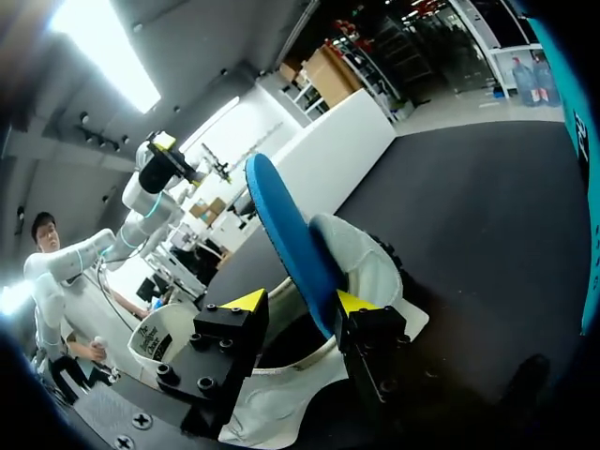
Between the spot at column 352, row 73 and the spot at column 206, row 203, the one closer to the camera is the spot at column 352, row 73.
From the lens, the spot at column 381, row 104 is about 2.71m away.
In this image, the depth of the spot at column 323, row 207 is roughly 0.36m.
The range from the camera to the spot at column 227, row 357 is 0.06m.
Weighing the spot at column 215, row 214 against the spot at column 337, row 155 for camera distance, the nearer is the spot at column 337, row 155.
